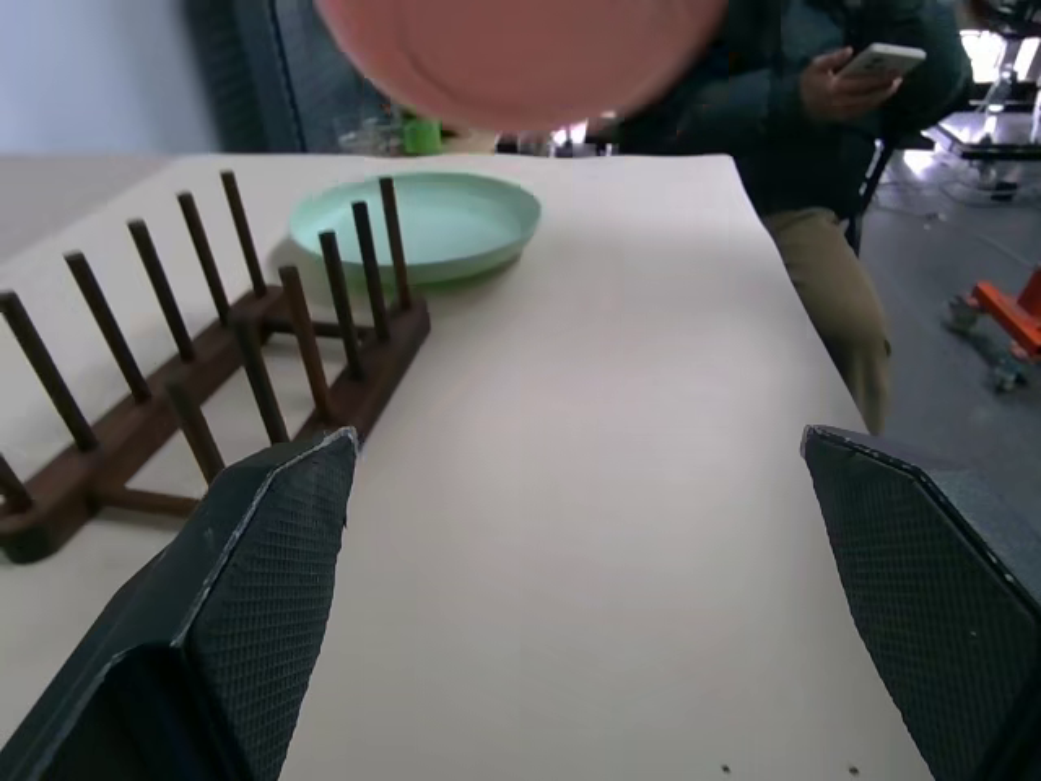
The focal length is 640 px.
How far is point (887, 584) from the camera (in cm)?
7.9
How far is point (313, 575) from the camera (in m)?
0.08
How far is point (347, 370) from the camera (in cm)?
34.2
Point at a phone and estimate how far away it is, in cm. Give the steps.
Location: (882, 61)
Opposite edges: (851, 60), (925, 58)
Size in pixels = √((925 - 851)² + (60 - 58)²) = 74 px
True size ≈ 8.7 cm
Depth = focal length · true size / size in pixels = 640 · 8.7 / 74 = 75.2 cm
